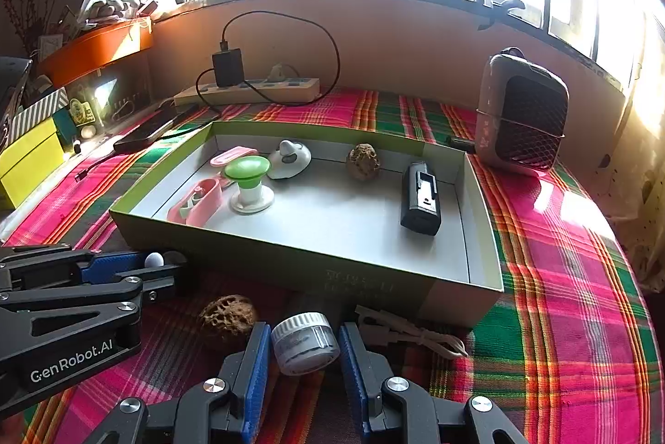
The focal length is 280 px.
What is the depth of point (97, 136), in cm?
40.6
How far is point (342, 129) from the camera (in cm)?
21.9
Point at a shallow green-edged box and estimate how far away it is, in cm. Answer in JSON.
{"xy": [330, 234], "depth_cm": 18.4}
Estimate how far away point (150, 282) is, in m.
0.123
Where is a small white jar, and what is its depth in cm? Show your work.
Pixel: (304, 342)
Edges: (275, 354), (332, 333)
Apparent size = sqrt((332 - 275)**2 + (354 - 333)**2) = 61 px
True size ~ 2.6 cm
Depth = focal length * true size / apparent size = 280 * 2.6 / 61 = 11.9 cm
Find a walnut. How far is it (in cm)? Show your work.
Pixel: (363, 166)
Edges: (346, 167), (377, 157)
Apparent size = sqrt((377 - 346)**2 + (167 - 157)**2) = 33 px
True size ~ 2.5 cm
Depth = focal length * true size / apparent size = 280 * 2.5 / 33 = 21.2 cm
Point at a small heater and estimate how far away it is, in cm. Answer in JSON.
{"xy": [522, 110], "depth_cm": 18.7}
